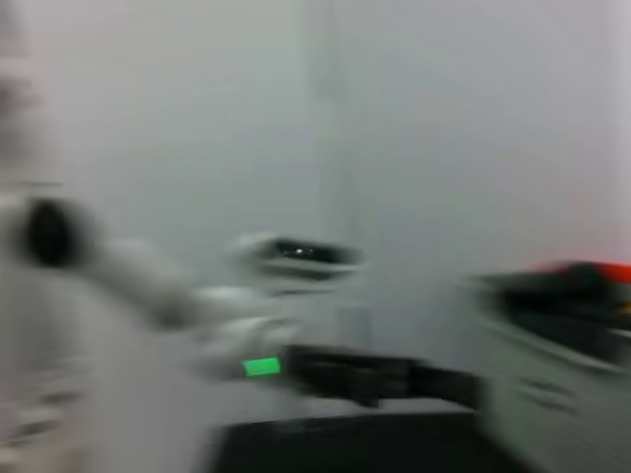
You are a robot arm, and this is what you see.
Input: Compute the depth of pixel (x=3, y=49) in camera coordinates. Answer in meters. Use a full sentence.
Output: In this image, the depth of pixel (x=3, y=49) is roughly 0.690 m.
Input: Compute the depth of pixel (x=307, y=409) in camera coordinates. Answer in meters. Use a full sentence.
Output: In this image, the depth of pixel (x=307, y=409) is roughly 0.796 m.
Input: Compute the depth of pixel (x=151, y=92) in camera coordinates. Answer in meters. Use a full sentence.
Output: In this image, the depth of pixel (x=151, y=92) is roughly 0.714 m.
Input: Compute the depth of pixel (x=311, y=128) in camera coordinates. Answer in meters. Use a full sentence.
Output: In this image, the depth of pixel (x=311, y=128) is roughly 0.736 m.
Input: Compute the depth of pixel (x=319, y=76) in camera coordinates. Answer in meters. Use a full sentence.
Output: In this image, the depth of pixel (x=319, y=76) is roughly 0.731 m.
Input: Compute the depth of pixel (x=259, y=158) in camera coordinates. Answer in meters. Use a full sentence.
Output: In this image, the depth of pixel (x=259, y=158) is roughly 0.735 m.
